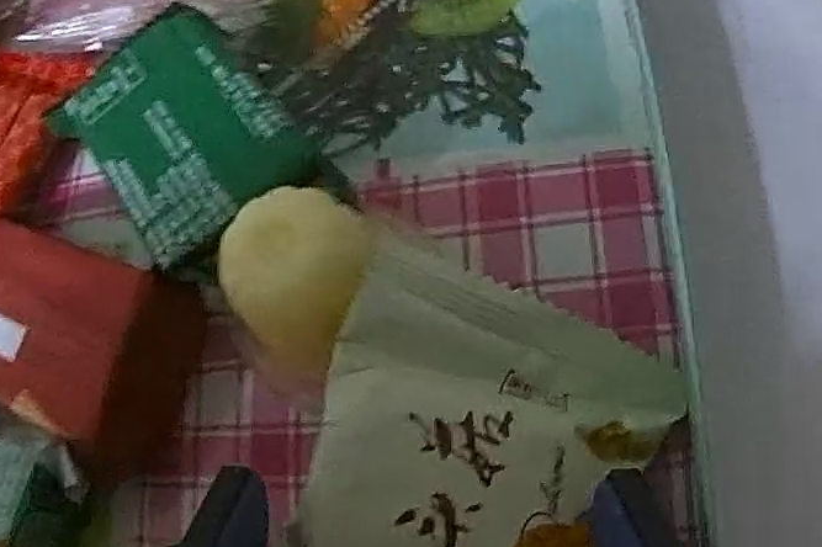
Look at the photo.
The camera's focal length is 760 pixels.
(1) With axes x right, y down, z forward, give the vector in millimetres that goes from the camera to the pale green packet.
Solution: (6, 40, 121)
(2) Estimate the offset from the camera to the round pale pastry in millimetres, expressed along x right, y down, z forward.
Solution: (-24, -3, 132)
